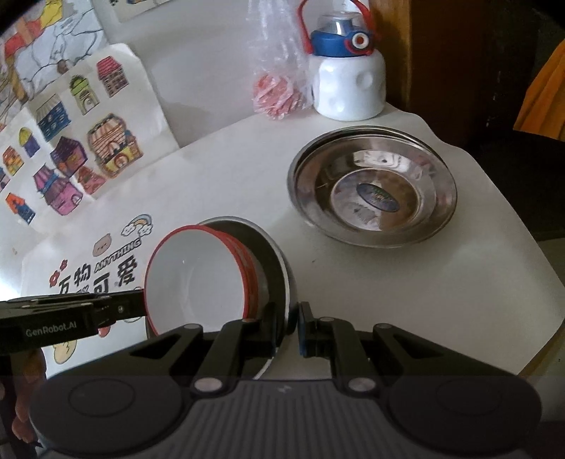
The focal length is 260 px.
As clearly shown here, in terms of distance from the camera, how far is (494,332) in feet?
0.523

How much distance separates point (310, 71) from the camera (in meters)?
0.285

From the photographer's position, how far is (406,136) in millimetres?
254

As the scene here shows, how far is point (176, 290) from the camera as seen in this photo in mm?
156

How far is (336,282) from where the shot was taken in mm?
218

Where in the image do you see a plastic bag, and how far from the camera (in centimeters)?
[279,81], 30.8 centimeters

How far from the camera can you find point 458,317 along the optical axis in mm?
176

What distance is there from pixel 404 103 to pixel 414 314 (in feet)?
1.105

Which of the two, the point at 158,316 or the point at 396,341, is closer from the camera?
the point at 396,341

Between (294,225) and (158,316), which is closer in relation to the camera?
(158,316)

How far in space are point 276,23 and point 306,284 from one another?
297 mm

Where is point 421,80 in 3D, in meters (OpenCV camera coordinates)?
(0.212, -0.258, 0.308)

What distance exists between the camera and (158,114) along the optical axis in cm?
33.5

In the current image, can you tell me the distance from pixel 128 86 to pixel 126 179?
0.544 feet

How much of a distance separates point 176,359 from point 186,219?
0.258m

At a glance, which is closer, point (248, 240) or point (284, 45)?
point (248, 240)

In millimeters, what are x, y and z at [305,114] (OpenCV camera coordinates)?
(29, -202, 367)

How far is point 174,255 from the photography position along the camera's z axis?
159mm

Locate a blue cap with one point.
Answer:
(329, 44)
